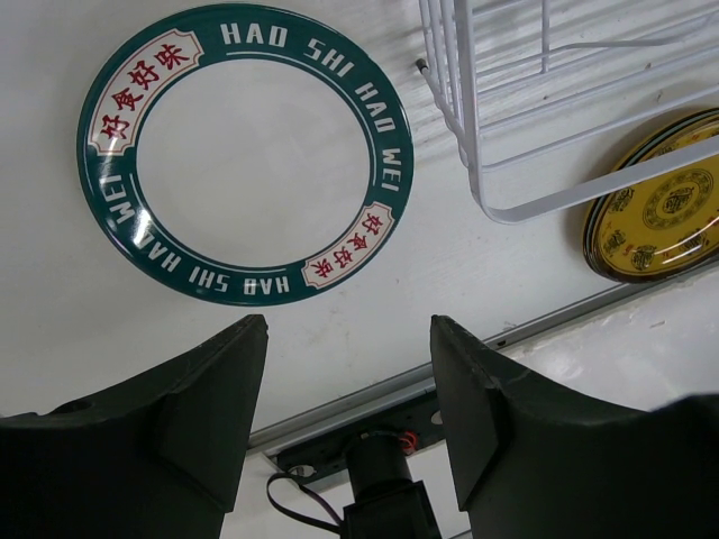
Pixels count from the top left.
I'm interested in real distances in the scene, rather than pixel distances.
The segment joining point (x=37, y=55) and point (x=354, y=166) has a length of 16 cm.
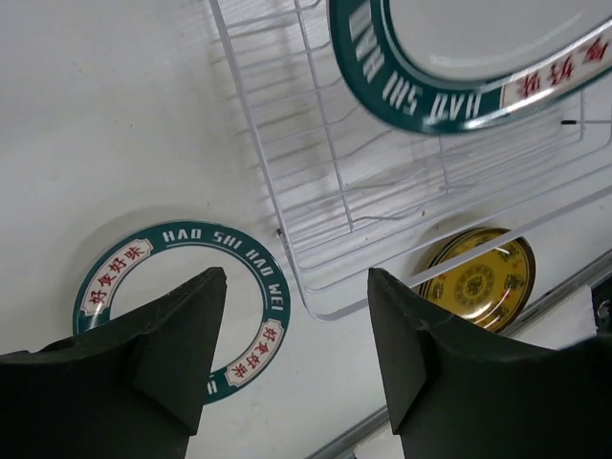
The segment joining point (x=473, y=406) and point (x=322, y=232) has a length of 31 cm.
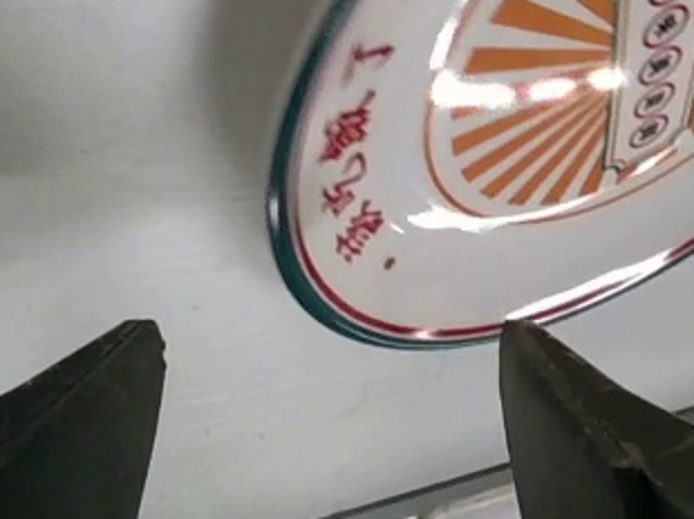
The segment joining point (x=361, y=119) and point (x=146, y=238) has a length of 5 cm.
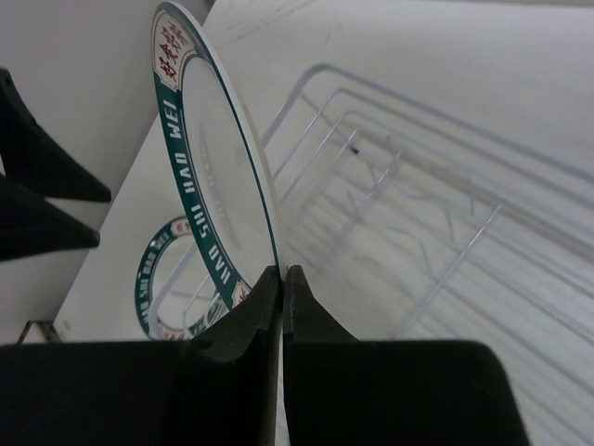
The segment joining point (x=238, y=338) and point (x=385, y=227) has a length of 32 cm.
